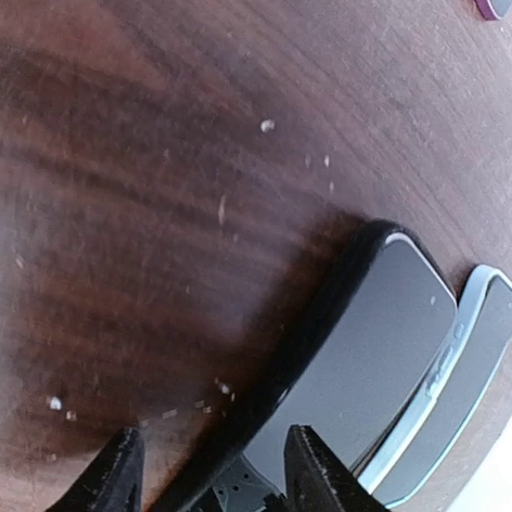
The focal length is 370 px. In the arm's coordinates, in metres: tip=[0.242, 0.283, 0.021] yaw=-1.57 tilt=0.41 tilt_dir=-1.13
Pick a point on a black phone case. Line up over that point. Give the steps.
Black phone case: pixel (221, 445)
Where the gripper would land: (197, 419)
Gap right in the image ≈ 0.006 m
Gap up in the image ≈ -0.009 m
Image right, in the arm's axes = (cos(yaw), sin(yaw)) = (cos(-1.57), sin(-1.57)) = (0.001, -1.000)
Image up, in the arm's axes = (-sin(yaw), cos(yaw)) = (1.000, 0.001)
Move = gap right * image right + gap up * image up = 0.006 * (0.001, -1.000) + (-0.009) * (1.000, 0.001) = (-0.009, -0.006) m
New position = tip + move = (0.242, 0.283) + (-0.009, -0.006) = (0.233, 0.277) m
Length of the move = sqrt((-0.009)^2 + (-0.006)^2) = 0.011 m
Already lined up (within 0.02 m)? 0.011 < 0.02, so yes
